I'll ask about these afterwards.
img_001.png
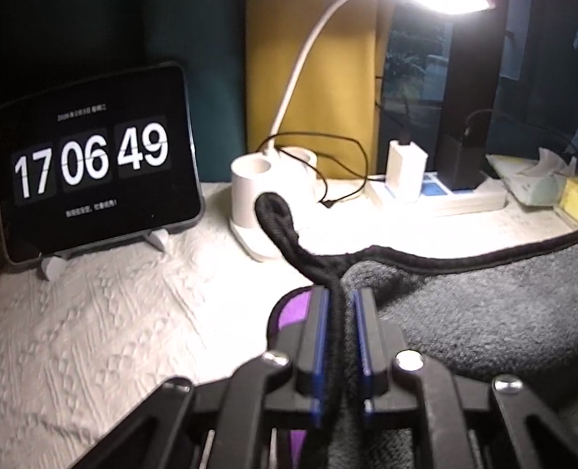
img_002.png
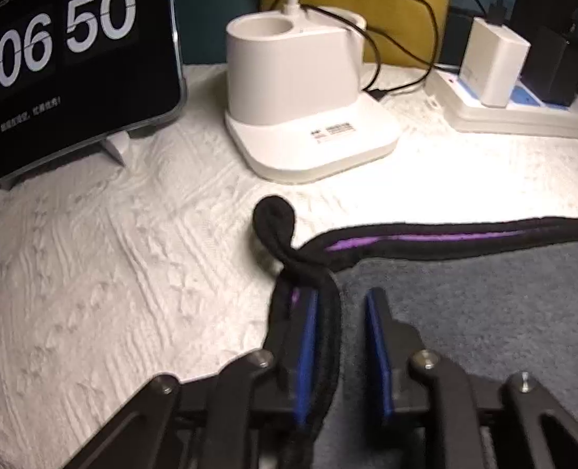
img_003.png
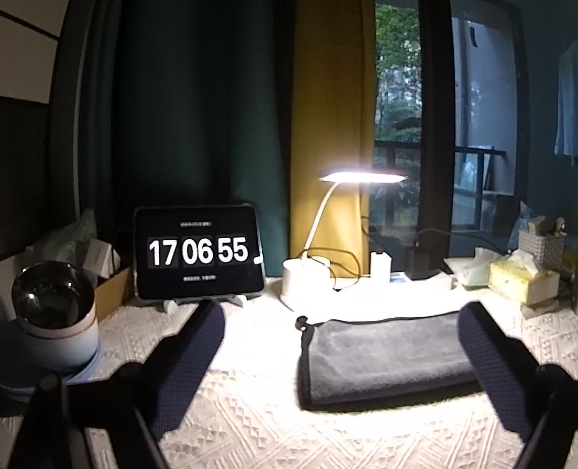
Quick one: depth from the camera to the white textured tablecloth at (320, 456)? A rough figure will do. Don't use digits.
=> twenty-five centimetres
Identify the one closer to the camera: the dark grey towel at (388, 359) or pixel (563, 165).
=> the dark grey towel at (388, 359)
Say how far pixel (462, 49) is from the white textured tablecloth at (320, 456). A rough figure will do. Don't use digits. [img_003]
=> three hundred thirty-one centimetres
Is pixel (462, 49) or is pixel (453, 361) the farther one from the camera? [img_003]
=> pixel (462, 49)
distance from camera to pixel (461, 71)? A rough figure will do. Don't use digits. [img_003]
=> two hundred fifty-one centimetres
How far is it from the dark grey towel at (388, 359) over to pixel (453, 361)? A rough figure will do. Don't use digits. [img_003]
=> nine centimetres
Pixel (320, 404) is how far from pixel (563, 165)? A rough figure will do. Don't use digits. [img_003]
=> two hundred twenty-eight centimetres
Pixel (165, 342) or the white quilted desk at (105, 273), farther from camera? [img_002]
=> the white quilted desk at (105, 273)
